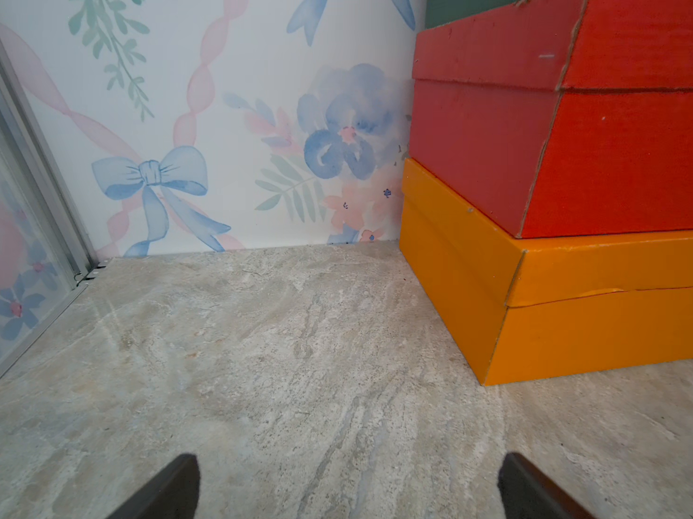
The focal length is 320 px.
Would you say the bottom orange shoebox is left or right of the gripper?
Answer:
right
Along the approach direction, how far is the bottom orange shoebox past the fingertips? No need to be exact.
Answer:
13cm
